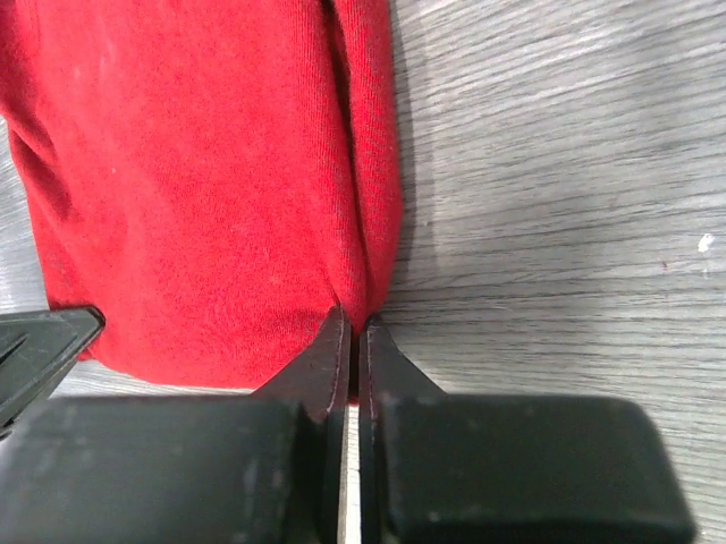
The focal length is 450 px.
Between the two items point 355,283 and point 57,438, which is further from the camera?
point 355,283

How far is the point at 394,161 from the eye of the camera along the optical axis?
0.13 metres

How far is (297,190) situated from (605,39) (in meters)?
0.10

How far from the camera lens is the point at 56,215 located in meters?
0.23

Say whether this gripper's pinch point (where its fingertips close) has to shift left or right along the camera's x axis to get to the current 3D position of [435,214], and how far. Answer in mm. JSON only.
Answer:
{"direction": "right", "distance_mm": 24}

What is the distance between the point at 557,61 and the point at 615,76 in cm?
1.4

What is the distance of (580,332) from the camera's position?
0.12 meters

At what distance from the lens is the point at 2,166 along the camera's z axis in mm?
301

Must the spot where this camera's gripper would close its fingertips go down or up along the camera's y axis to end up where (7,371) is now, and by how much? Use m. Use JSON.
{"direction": "down", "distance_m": 0.034}

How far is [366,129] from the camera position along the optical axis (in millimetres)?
127

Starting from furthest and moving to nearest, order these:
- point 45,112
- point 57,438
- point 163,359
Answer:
point 45,112
point 163,359
point 57,438

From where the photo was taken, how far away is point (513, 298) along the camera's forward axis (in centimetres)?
12.4

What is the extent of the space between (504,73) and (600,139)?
0.097 feet

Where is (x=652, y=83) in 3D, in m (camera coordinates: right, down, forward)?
(0.063, -0.041, 0.097)

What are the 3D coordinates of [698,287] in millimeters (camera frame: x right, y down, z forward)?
(76, 4, 100)

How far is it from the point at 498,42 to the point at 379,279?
7.3 cm

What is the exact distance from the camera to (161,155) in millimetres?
179

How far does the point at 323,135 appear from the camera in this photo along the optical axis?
13.1 cm

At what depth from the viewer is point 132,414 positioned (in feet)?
0.11

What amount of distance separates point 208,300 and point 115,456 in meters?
0.16

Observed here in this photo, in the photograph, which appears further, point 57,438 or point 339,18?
point 339,18

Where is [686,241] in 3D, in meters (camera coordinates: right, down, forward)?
(0.073, -0.007, 0.099)

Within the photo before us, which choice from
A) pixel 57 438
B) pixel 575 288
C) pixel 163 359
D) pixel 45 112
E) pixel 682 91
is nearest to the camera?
pixel 57 438

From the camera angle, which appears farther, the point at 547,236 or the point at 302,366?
the point at 547,236

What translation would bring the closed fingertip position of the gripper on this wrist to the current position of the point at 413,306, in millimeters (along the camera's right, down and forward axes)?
(18, -7, -6)

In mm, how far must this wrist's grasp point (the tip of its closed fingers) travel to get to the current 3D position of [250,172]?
66

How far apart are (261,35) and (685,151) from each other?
4.79 inches
